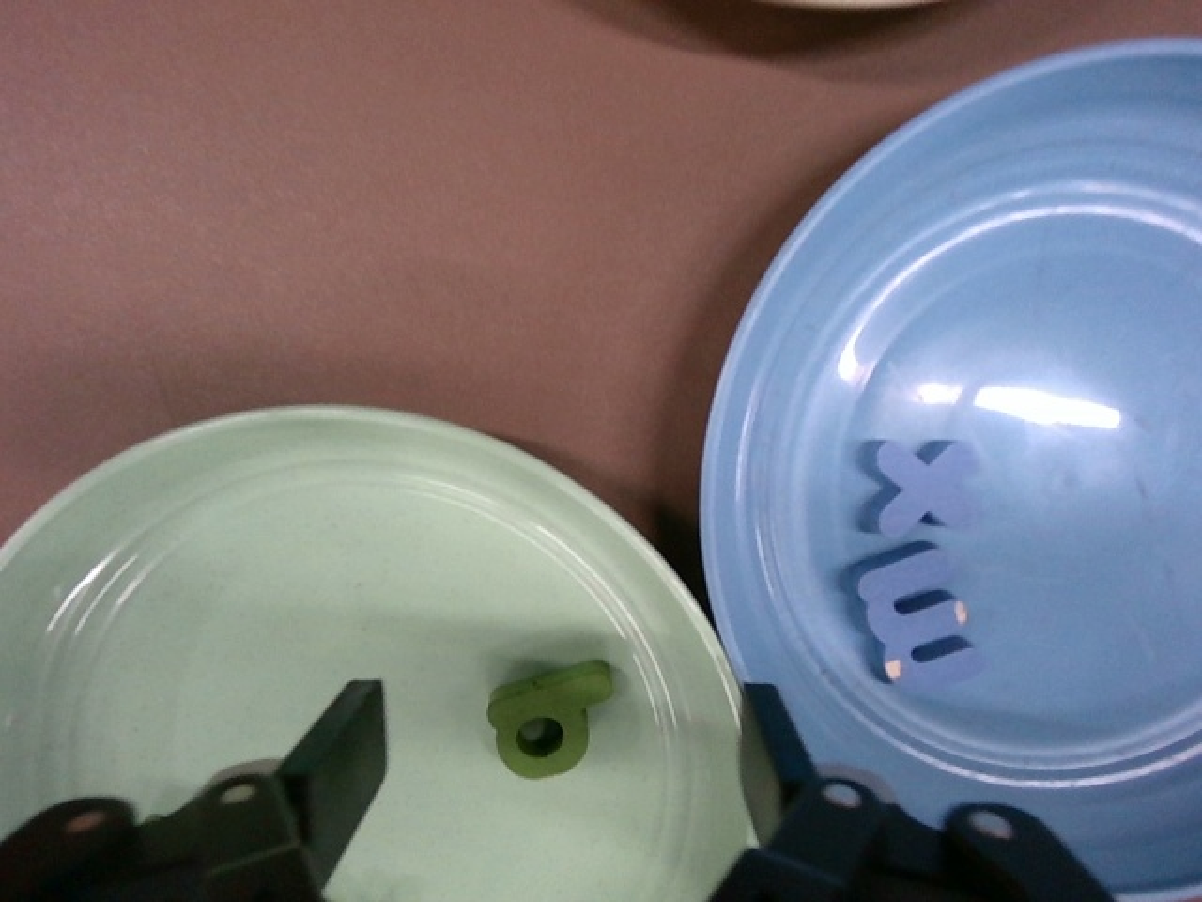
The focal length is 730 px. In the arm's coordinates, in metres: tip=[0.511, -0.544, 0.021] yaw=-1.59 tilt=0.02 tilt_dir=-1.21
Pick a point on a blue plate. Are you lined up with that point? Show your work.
Blue plate: pixel (990, 290)
Going straight down, the gripper lands at: (564, 702)
Offset right in the image ~ 0.107 m
Offset up in the image ~ 0.099 m
Image right, in the arm's axes = (cos(yaw), sin(yaw)) = (cos(-1.59), sin(-1.59)) = (-0.019, -1.000)
Image up, in the arm's axes = (-sin(yaw), cos(yaw)) = (1.000, -0.019)
Move = offset right * image right + offset up * image up = 0.107 * (-0.019, -1.000) + 0.099 * (1.000, -0.019) = (0.097, -0.109) m
New position = tip + move = (0.511, -0.544) + (0.097, -0.109) = (0.608, -0.653) m
Distance to move = sqrt(0.097**2 + (-0.109)**2) = 0.146 m
Lined up (within 0.02 m)? 0.146 >= 0.02, so no
